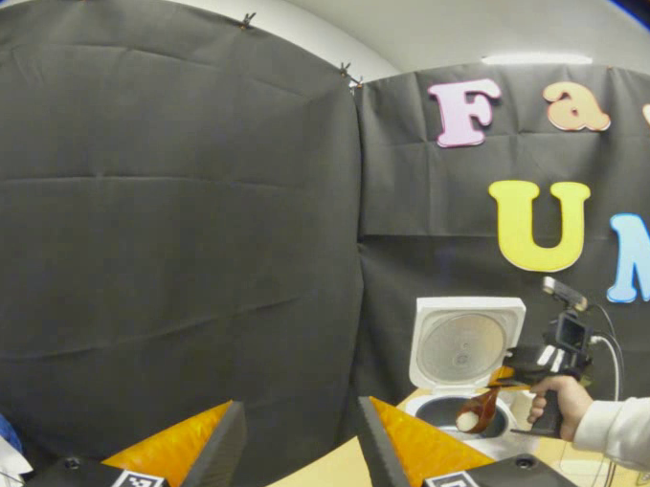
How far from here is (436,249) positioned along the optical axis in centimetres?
110.1

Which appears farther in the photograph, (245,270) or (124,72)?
(245,270)

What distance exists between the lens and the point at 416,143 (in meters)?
1.182

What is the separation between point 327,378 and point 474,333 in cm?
70.5

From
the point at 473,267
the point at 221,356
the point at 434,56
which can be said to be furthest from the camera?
the point at 434,56

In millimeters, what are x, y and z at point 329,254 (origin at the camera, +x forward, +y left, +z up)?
(1150, -18, -45)

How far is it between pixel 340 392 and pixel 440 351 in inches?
27.55

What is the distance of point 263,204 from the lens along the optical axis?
3.015 ft

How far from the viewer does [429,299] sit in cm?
65.7

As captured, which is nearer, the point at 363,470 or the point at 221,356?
the point at 363,470

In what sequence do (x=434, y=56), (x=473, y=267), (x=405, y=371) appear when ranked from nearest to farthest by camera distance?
(x=473, y=267) < (x=405, y=371) < (x=434, y=56)

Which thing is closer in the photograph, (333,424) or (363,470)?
(363,470)

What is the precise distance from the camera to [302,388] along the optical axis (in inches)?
39.85

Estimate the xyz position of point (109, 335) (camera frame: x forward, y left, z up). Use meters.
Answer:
(0.532, 0.484, -0.225)

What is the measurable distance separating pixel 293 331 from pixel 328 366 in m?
0.276

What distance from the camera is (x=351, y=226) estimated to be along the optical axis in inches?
49.41

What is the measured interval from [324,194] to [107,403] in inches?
40.90

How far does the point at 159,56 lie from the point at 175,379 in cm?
100.0

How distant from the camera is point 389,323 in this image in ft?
3.925

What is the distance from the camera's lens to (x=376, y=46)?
2.642m

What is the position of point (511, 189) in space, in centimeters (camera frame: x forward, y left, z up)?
(92.1, -65.8, 22.8)

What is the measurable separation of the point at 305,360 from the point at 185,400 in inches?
19.06

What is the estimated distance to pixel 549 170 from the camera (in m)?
0.827
